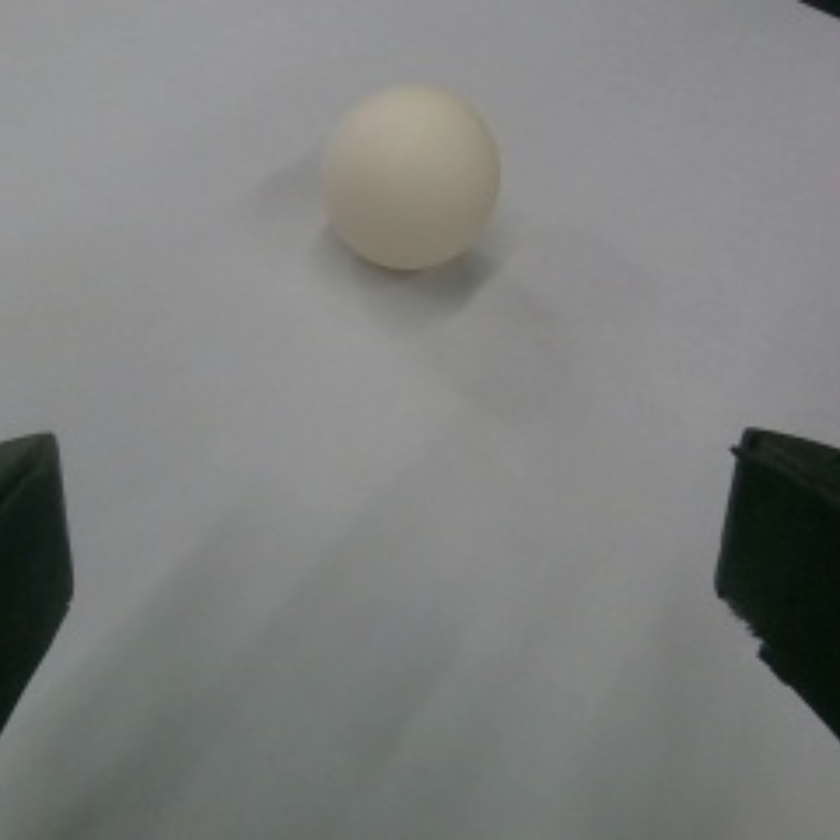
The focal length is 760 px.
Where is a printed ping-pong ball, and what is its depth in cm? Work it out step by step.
Position in the image: (414, 152)
Opposite edges: (411, 85), (411, 267)
Span in the image = 267 − 85 = 182 px
Actual span ≈ 3.7 cm
Distance = focal length × actual span / span in the image = 760 × 3.7 / 182 = 15.5 cm
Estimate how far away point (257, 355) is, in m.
0.161
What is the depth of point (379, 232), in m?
0.162
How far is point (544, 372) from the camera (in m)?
0.169
